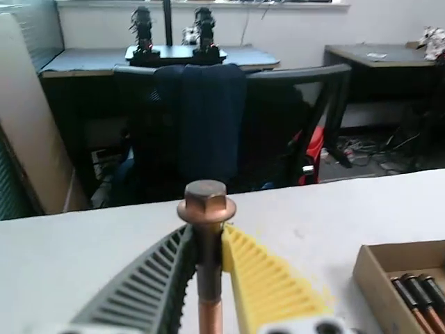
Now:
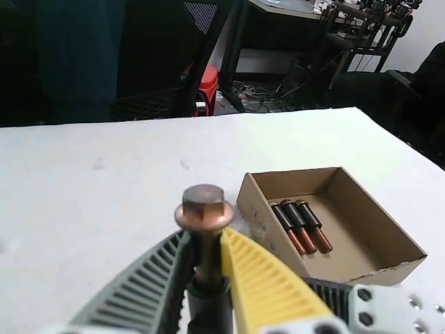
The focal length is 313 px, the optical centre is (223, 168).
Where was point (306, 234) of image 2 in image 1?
[434, 314]
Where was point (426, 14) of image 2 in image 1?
out of view
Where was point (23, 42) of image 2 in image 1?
[169, 133]
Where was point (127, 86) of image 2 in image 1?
[242, 158]
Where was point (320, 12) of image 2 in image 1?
[434, 58]
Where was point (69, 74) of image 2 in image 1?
[201, 155]
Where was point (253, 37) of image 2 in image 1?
[358, 92]
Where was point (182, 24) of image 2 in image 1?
[290, 102]
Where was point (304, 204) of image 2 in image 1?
[429, 279]
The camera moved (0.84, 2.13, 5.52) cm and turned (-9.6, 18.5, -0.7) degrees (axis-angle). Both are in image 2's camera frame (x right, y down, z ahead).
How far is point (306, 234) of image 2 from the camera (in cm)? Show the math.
In image 1: (434, 314)
Lens distortion: small
Corrected for the turn = (434, 314) rotated by (9.6, -18.5, 0.7) degrees = (301, 241)
Shift in y = 241 - 234 = 7 px, too small to triangulate
Depth ~ 36.6 cm
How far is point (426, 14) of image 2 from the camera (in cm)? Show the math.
In image 1: out of view, so can't triangulate
Depth ~ 211.3 cm
